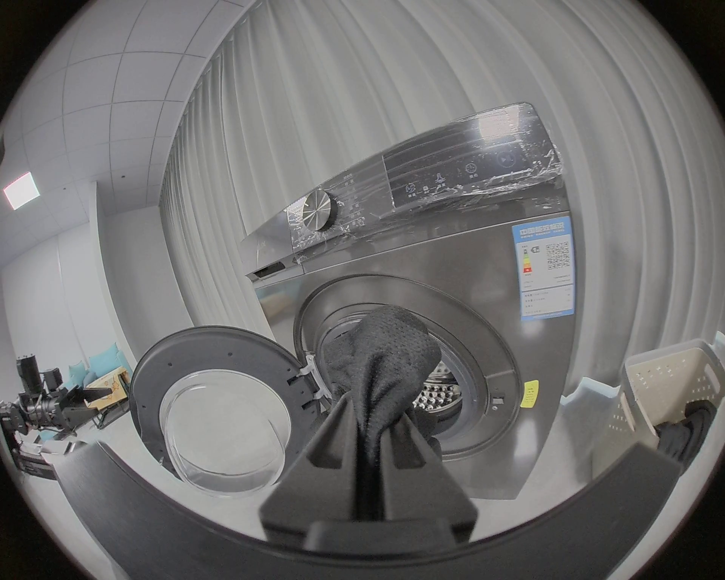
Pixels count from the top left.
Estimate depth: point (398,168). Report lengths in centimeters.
21
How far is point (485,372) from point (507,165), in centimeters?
27
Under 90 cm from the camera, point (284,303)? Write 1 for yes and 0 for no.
1
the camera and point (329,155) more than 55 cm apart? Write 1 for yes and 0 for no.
1
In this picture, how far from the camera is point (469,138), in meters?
0.16
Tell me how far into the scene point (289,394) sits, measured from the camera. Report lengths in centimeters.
41
